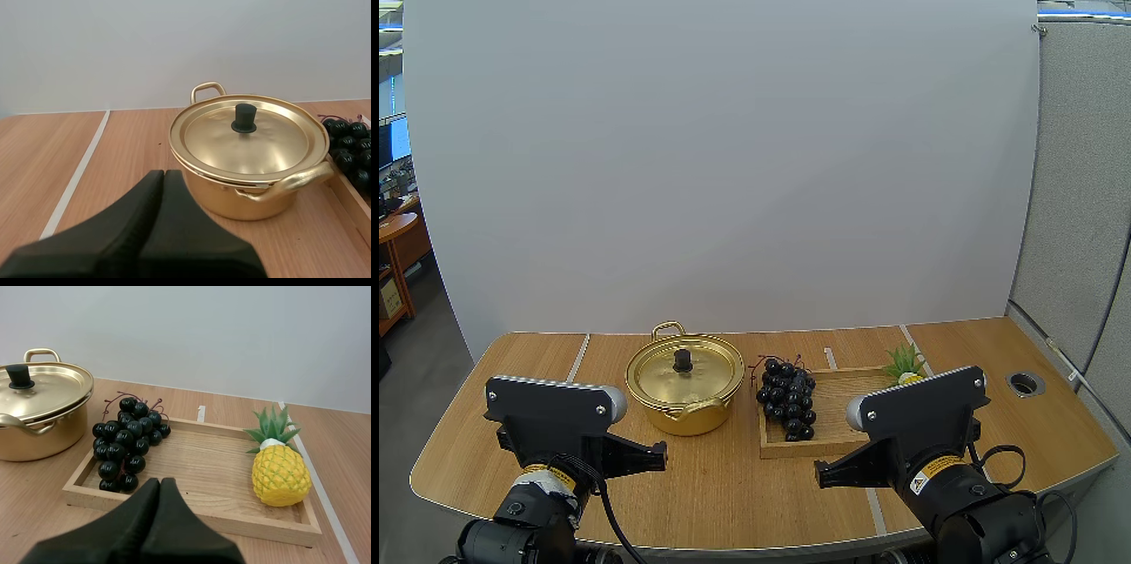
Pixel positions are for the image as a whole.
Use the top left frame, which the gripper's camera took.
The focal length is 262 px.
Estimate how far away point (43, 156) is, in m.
0.380
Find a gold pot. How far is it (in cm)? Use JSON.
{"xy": [242, 201], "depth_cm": 24.4}
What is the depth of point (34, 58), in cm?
44.3
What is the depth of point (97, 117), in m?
0.476
